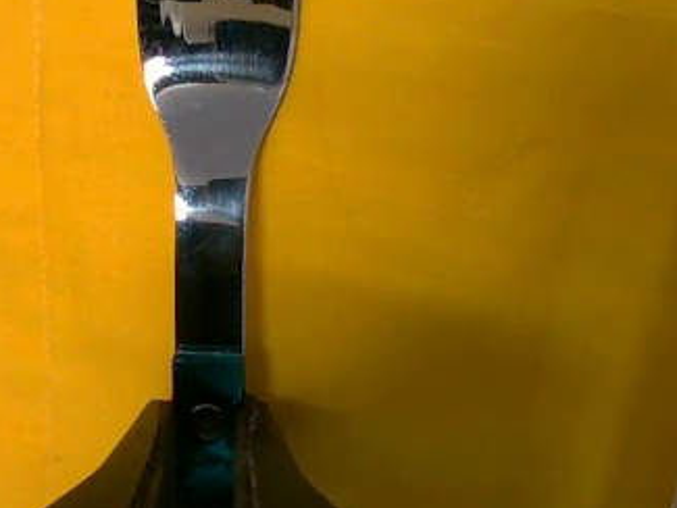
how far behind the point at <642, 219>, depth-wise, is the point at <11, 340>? 0.045 meters
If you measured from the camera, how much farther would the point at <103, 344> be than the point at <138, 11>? 0.030 meters
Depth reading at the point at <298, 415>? 0.139 meters
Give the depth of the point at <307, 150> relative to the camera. 0.127 meters
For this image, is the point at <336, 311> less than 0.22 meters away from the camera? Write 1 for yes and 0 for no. 1
